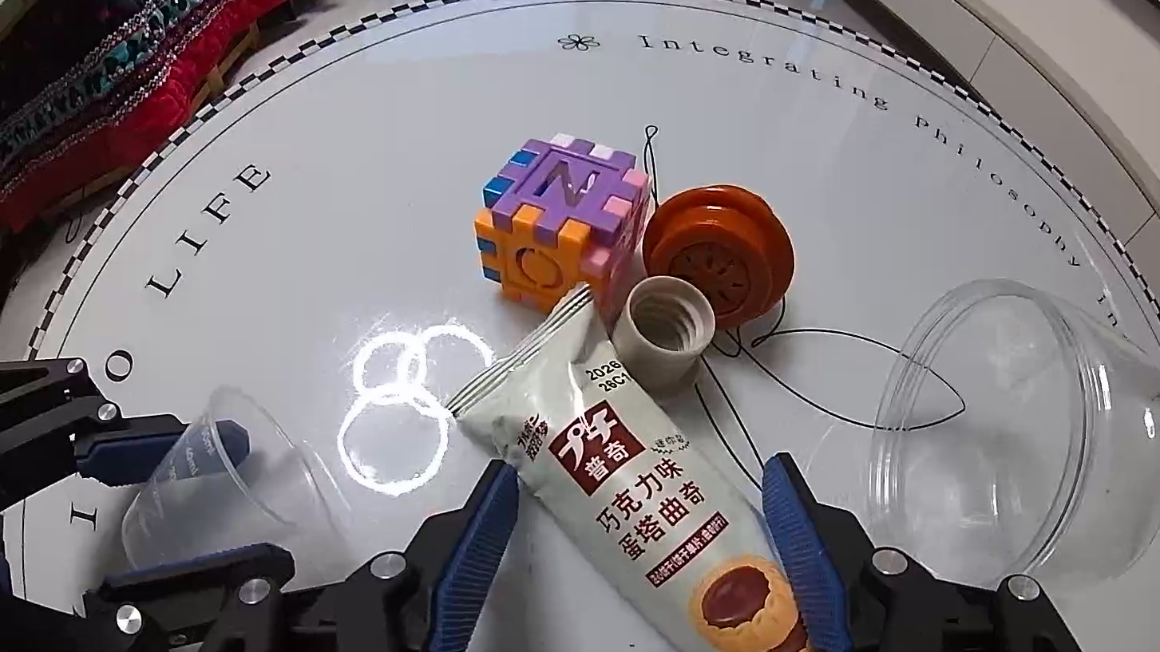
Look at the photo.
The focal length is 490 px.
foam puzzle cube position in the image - x=560, y=223
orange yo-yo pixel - x=719, y=258
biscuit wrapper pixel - x=663, y=518
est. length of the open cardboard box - Not in frame.
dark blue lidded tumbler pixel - Dark blue lidded tumbler not found.
